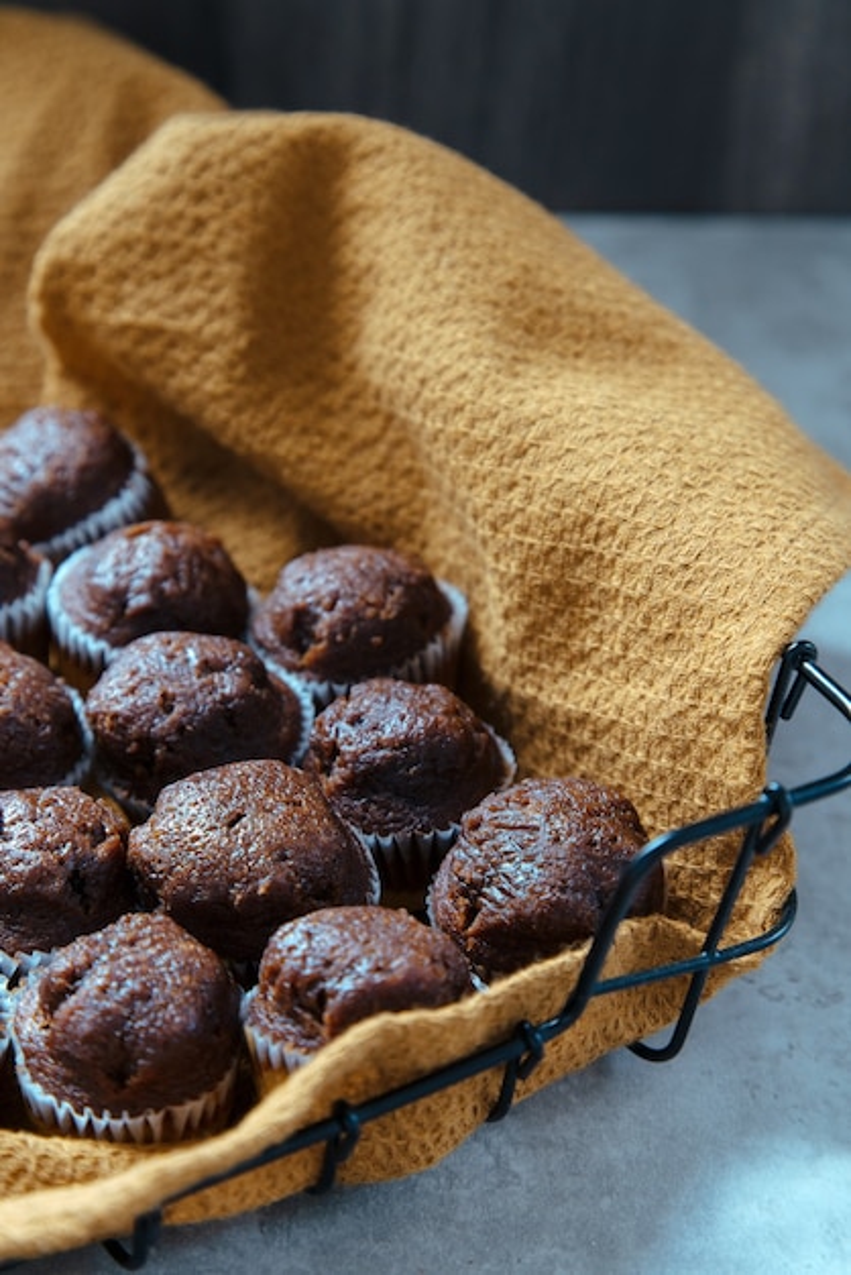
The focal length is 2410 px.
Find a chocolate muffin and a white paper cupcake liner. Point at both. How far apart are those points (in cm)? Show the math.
Chocolate muffin: at (247, 854), depth: about 48.0 cm
White paper cupcake liner: at (123, 1121), depth: about 45.4 cm
Difference in the image plane: about 5.2 cm
Depth difference = 48.0 - 45.4 = 2.6 cm
Total distance = sqrt(difference in the image plane^2 + depth difference^2) = sqrt(5.2^2 + 2.6^2) = 5.8 cm
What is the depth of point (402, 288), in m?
0.582
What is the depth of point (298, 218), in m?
0.606
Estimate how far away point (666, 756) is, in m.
0.511
